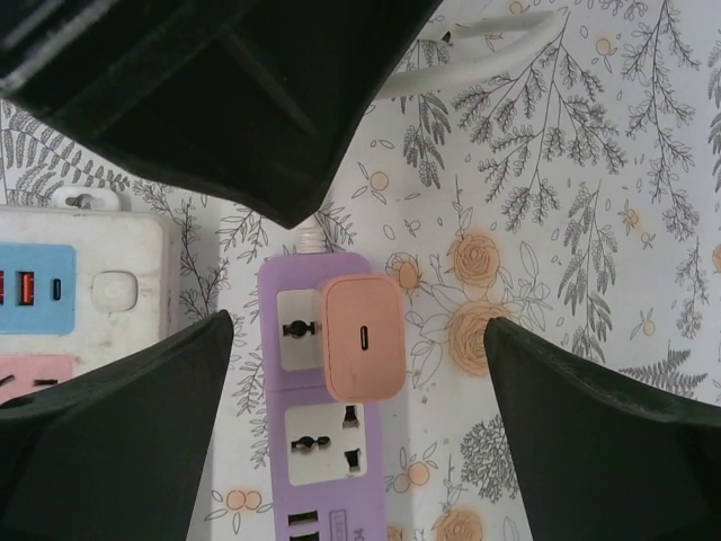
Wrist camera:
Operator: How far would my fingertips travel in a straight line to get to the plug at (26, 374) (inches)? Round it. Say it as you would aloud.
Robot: Five inches
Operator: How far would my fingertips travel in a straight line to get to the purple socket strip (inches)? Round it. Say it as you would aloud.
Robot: Four inches
